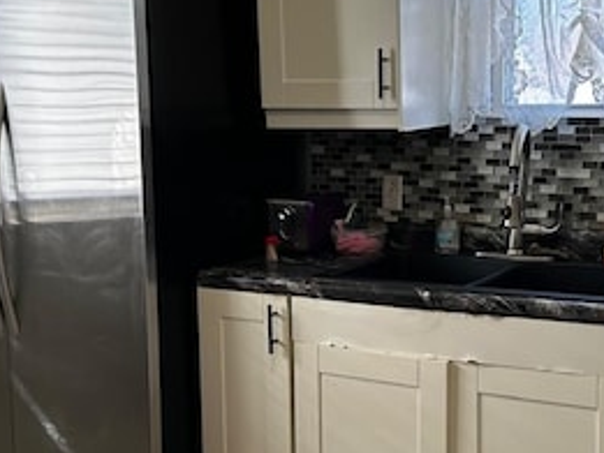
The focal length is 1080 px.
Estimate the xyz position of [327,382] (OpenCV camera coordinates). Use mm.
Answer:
(67, 405, 2790)

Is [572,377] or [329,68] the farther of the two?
[329,68]

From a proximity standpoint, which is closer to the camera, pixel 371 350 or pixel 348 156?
pixel 371 350

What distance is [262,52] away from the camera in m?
3.08

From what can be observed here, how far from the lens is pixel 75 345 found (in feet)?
9.93

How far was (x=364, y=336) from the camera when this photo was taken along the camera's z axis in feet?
8.91

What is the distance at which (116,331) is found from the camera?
2.94 m

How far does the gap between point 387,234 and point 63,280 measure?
95 centimetres

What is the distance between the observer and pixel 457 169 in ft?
10.5

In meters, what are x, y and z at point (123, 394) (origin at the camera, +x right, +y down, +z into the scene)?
(-0.48, 0.46, 2.95)

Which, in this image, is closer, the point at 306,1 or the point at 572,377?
the point at 572,377

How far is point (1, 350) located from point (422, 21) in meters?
1.52

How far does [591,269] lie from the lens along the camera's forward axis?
113 inches

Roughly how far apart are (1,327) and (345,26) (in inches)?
51.5

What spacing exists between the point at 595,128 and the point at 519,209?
305 millimetres

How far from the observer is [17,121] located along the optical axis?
3.02 m

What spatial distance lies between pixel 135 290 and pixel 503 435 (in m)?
1.04

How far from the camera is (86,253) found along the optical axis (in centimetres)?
296

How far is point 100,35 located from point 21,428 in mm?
1167

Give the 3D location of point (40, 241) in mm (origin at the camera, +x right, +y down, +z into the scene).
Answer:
(-718, 43, 3034)

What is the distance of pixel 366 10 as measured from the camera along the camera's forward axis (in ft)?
9.46
